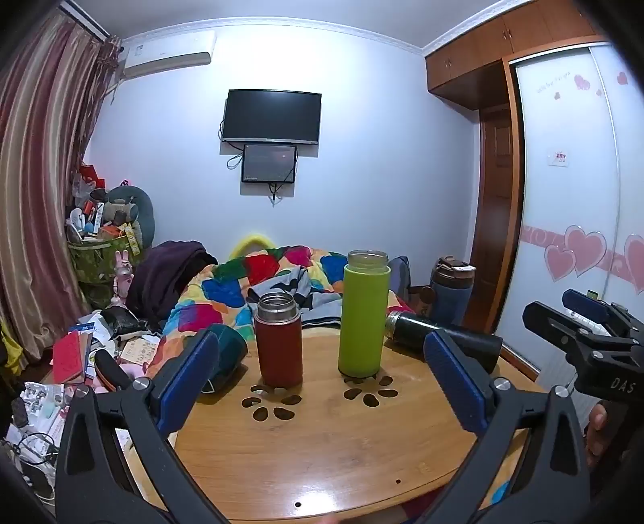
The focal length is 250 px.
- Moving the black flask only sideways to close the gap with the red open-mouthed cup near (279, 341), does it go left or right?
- Left.
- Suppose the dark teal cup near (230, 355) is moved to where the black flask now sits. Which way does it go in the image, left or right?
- Right.
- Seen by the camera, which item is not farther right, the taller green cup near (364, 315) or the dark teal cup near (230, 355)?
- The dark teal cup.
